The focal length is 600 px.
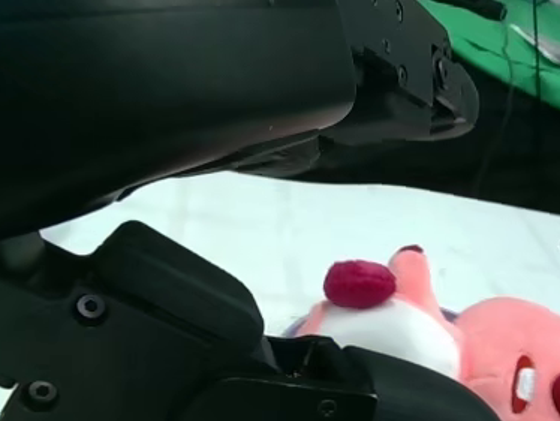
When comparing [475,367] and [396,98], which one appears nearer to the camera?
[396,98]

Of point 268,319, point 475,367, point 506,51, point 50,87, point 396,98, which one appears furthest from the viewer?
point 506,51

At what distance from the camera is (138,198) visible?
49.0 centimetres

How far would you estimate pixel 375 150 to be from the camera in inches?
35.55

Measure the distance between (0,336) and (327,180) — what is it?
33.33 inches

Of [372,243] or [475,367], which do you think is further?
[372,243]

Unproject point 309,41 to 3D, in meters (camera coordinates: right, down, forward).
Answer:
(0.004, -0.022, 0.082)

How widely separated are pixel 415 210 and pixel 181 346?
52.0 cm

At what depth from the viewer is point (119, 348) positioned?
0.288 ft

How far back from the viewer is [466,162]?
0.911 meters

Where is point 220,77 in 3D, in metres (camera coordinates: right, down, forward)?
(-0.007, -0.015, 0.072)

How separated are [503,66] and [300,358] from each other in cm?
84.8

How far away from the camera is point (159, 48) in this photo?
67mm

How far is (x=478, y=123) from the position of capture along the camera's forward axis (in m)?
0.888

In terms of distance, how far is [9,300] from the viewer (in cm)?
8.0

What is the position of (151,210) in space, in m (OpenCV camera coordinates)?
(-0.097, 0.001, 0.480)

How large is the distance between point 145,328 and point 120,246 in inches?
0.54

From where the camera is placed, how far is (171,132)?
7.0 centimetres

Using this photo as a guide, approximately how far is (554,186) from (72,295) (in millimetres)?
970

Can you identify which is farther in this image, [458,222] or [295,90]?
[458,222]

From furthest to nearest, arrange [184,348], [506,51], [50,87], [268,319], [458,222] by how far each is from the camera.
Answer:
1. [506,51]
2. [458,222]
3. [268,319]
4. [184,348]
5. [50,87]

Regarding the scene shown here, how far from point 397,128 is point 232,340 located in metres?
0.063

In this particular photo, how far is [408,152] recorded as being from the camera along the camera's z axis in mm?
903
